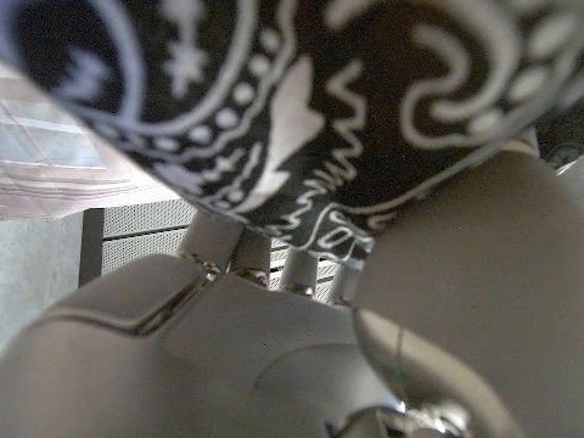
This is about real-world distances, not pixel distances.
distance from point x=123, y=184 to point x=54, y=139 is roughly 11.1 cm
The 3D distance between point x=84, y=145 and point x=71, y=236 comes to 94.6 cm.
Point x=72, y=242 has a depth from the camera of 124.8 cm.
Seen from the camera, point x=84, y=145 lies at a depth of 50.2 cm.
